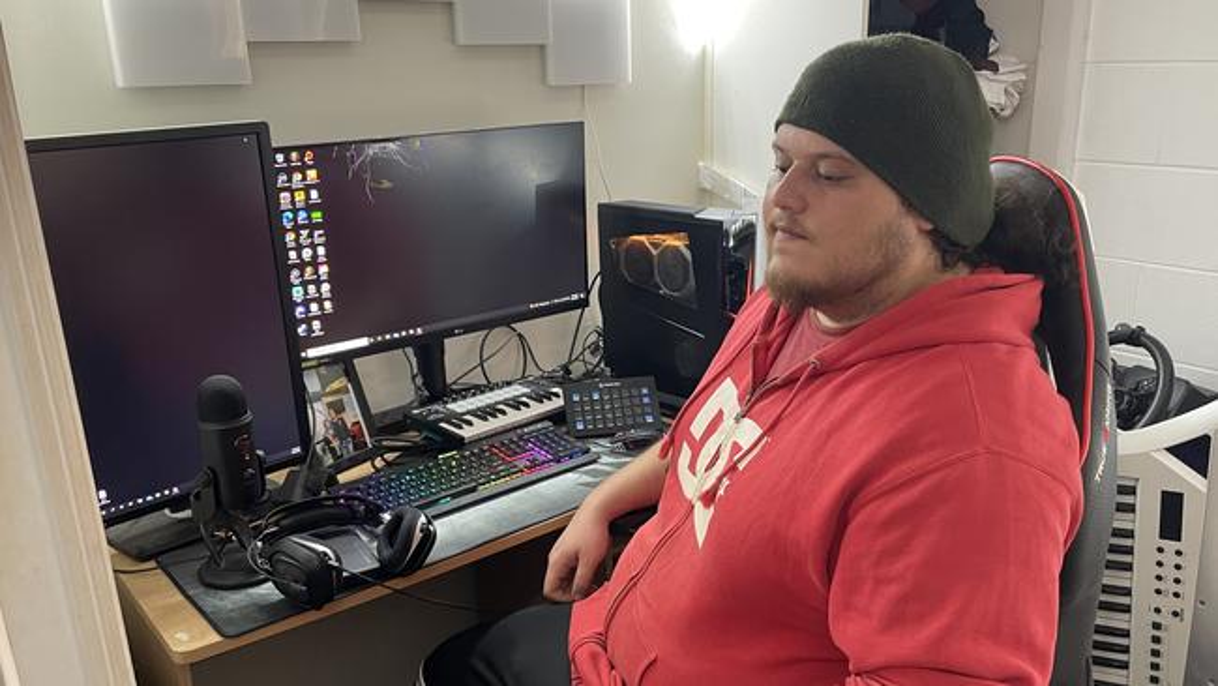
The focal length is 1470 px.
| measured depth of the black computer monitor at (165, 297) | 212.2 centimetres |
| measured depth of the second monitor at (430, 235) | 249.6 centimetres |
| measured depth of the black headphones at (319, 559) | 199.7 centimetres |
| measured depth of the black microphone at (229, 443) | 207.2 centimetres |
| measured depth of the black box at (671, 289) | 267.9 centimetres |
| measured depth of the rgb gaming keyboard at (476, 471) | 236.3 centimetres |
